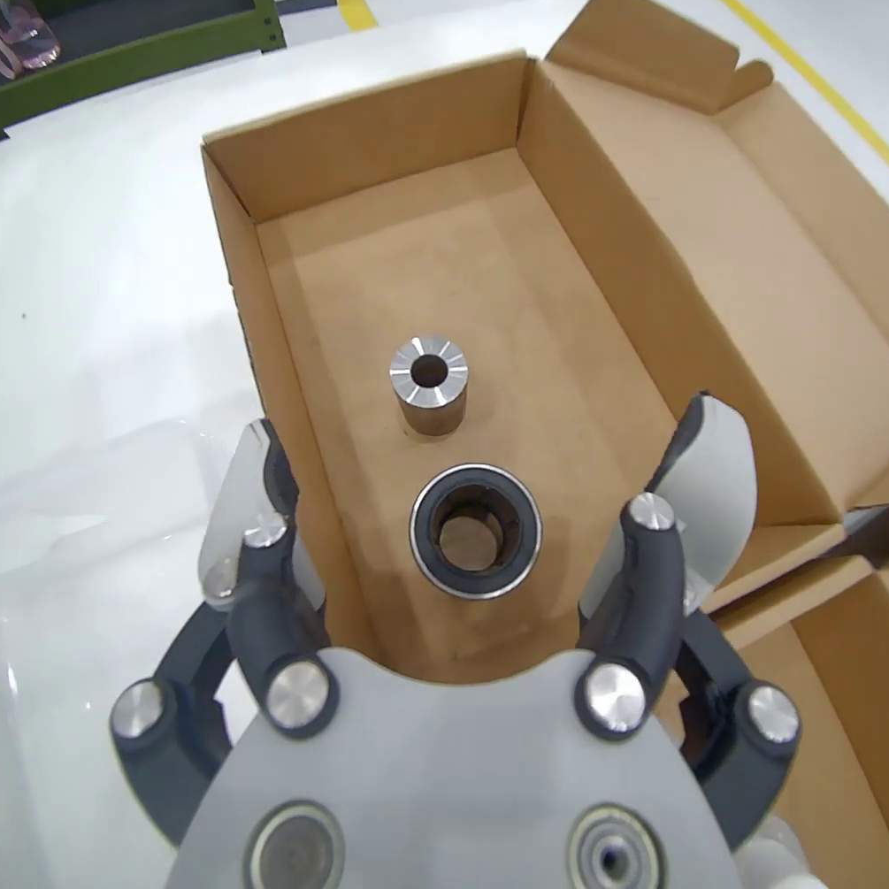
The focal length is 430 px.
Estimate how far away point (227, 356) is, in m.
0.26
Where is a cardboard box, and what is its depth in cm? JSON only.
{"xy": [625, 222], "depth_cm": 23.1}
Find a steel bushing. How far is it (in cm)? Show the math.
Position in the image: (429, 371)
Opposite edges: (393, 386), (466, 386)
Size in pixels = 466 - 393 = 73 px
True size ≈ 3.4 cm
Distance = focal length * true size / size in pixels = 430 * 3.4 / 73 = 20.0 cm
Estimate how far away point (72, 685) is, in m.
0.20
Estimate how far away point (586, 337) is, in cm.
26.3
